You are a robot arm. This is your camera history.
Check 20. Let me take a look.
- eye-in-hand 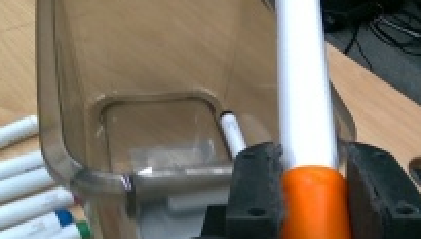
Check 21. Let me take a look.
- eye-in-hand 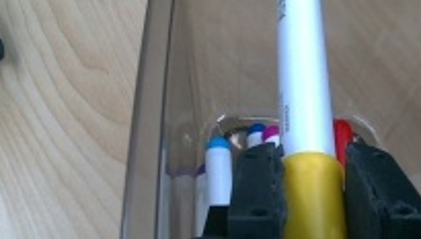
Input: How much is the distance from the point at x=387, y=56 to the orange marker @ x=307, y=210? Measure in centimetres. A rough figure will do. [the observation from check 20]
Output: 184 centimeters or so.
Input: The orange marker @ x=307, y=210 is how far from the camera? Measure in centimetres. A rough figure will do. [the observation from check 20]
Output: 9 centimeters or so.
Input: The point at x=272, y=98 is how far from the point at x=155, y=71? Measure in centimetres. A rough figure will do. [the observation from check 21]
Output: Somewhere around 15 centimeters.
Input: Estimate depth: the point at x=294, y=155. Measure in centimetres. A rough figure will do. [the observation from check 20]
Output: Maybe 11 centimeters.
